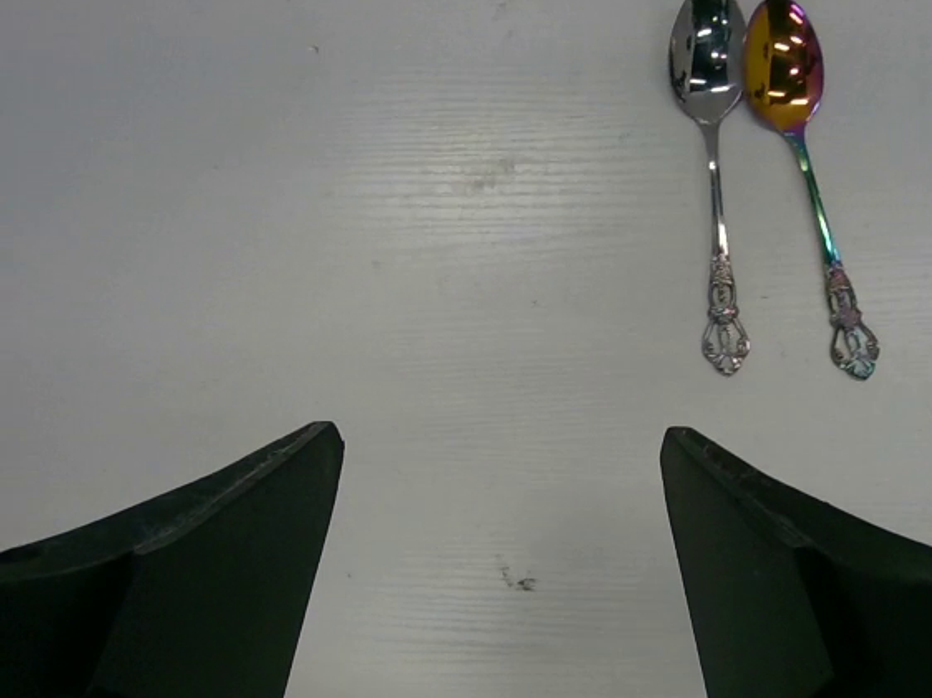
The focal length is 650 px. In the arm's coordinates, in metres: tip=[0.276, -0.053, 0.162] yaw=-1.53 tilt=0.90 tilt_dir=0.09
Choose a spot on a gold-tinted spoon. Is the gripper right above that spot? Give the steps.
Gold-tinted spoon: at (783, 52)
Going straight down, the gripper lands at: (533, 407)
Gap right in the image ≈ 0.104 m
Gap up in the image ≈ 0.146 m
Image right, in the arm's axes = (cos(yaw), sin(yaw)) = (cos(-1.53), sin(-1.53)) = (0.041, -0.999)
Image up, in the arm's axes = (-sin(yaw), cos(yaw)) = (0.999, 0.041)
Move = gap right × image right + gap up × image up = 0.104 × (0.041, -0.999) + 0.146 × (0.999, 0.041) = (0.150, -0.098) m
New position = tip + move = (0.276, -0.053) + (0.150, -0.098) = (0.426, -0.151) m
Distance to move = √(0.150² + (-0.098)²) = 0.179 m
Lined up (within 0.02 m)? 0.179 ≥ 0.02, so no
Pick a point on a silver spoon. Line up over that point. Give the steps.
Silver spoon: at (708, 27)
Going straight down, the gripper lands at: (533, 407)
Gap right in the image ≈ 0.073 m
Gap up in the image ≈ 0.156 m
Image right, in the arm's axes = (cos(yaw), sin(yaw)) = (cos(-1.53), sin(-1.53)) = (0.041, -0.999)
Image up, in the arm's axes = (-sin(yaw), cos(yaw)) = (0.999, 0.041)
Move = gap right × image right + gap up × image up = 0.073 × (0.041, -0.999) + 0.156 × (0.999, 0.041) = (0.159, -0.067) m
New position = tip + move = (0.276, -0.053) + (0.159, -0.067) = (0.435, -0.120) m
Distance to move = √(0.159² + (-0.067)²) = 0.173 m
Already lined up (within 0.02 m)? 0.173 ≥ 0.02, so no
